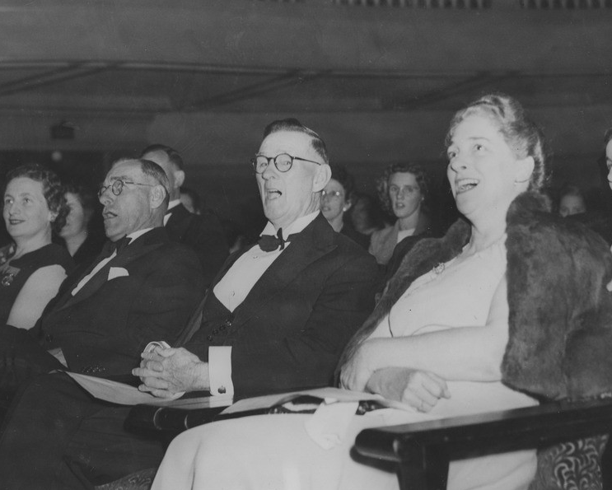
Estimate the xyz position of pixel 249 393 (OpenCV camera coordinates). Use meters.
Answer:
(-0.14, 0.36, 2.13)

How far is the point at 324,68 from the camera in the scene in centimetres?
825

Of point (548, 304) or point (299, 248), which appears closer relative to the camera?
point (548, 304)

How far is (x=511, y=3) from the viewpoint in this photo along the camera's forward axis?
8.52 m

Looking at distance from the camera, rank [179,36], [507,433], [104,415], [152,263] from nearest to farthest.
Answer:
1. [507,433]
2. [104,415]
3. [152,263]
4. [179,36]

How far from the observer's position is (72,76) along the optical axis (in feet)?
25.9

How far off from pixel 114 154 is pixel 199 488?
285 inches

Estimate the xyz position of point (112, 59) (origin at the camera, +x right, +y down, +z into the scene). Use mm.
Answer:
(-1705, -1632, 7582)

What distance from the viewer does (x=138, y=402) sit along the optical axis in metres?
2.23

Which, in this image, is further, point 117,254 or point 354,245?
point 117,254

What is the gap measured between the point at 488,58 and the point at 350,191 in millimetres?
4219

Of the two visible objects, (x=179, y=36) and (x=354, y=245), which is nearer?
(x=354, y=245)

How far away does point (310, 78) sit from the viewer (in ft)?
27.5

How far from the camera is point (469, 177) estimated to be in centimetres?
191

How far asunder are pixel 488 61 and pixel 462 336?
7.05 meters

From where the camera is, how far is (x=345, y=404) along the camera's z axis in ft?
5.54

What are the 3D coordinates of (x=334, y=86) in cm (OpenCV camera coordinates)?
(29, -160, 869)

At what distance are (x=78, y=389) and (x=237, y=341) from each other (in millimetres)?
473

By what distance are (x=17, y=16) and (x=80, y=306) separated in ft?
18.3

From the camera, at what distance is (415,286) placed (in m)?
2.03

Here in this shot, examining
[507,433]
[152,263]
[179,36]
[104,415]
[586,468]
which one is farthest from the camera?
[179,36]

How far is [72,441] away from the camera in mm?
2293

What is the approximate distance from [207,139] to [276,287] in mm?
6603
